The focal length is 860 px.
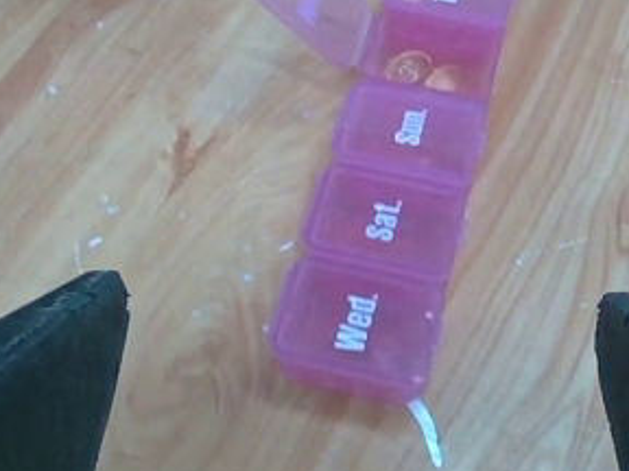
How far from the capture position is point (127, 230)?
0.811 feet

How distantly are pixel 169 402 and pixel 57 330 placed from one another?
0.11 meters

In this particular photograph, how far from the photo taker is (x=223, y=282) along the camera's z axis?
237 mm

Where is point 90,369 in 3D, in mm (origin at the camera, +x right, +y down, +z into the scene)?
(-34, 21, 135)

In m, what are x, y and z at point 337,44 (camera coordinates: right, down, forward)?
(0.007, -0.054, 0.240)

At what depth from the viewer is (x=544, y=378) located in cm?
21.8

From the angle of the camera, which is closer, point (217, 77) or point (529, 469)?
point (529, 469)

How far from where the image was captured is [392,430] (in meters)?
0.21

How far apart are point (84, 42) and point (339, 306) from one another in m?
0.14

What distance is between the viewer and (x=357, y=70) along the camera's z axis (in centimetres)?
24.5

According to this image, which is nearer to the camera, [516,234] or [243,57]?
[516,234]

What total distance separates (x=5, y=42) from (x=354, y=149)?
132 mm

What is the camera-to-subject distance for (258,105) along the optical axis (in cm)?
26.5

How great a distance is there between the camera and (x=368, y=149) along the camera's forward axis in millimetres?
229

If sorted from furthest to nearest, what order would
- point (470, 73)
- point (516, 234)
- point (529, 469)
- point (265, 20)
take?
point (265, 20)
point (470, 73)
point (516, 234)
point (529, 469)

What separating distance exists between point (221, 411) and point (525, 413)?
0.252 feet

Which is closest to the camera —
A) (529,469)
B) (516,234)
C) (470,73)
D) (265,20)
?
(529,469)

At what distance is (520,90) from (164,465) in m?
0.15

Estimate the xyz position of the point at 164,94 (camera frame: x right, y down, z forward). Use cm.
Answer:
(-4.7, -4.5, 27.0)

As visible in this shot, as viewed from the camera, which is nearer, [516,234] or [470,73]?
[516,234]

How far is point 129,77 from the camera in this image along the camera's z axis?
0.27m

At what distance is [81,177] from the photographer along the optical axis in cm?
25.7

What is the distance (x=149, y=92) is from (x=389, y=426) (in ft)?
0.42
